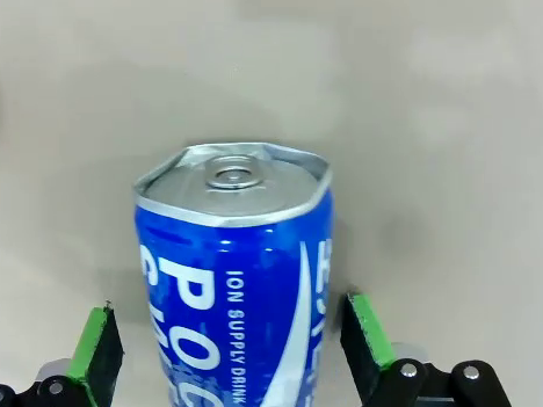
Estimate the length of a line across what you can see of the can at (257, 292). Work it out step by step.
Actual span ~ 4.5 cm
Opposite edges: (149, 297), (326, 290)
Span in the image = sqrt((326 - 149)**2 + (297 - 290)**2) = 177 px
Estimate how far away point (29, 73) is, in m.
0.131
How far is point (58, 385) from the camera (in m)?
0.089
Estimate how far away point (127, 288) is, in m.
0.160
